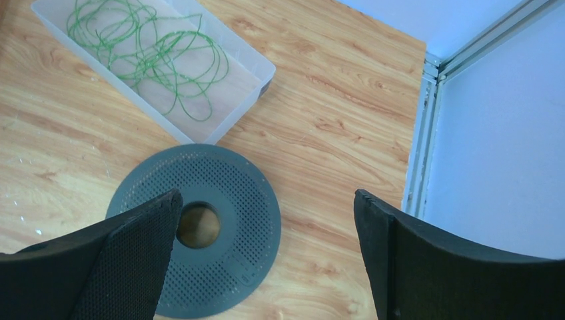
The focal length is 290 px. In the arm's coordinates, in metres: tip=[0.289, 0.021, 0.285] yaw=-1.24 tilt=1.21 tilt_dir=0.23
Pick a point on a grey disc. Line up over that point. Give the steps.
Grey disc: at (216, 273)
Spot straight below the gripper: (230, 229)
Error right in the picture ≈ -0.013 m
Error up in the picture ≈ -0.050 m
Picture right, in the arm's axes = (cos(yaw), sin(yaw)) = (cos(-1.24), sin(-1.24)) = (0.325, -0.946)
Picture up, in the arm's axes = (-sin(yaw), cos(yaw)) = (0.946, 0.325)
Move = error right × picture right + error up × picture up = -0.013 × (0.325, -0.946) + (-0.050) × (0.946, 0.325) = (-0.052, -0.004) m
Target = tip + move = (0.289, 0.021) + (-0.052, -0.004) = (0.237, 0.017) m
Length of the move = √((-0.052)² + (-0.004)²) = 0.052 m
Lined up to begin with (within 0.02 m)? 0.052 ≥ 0.02, so no
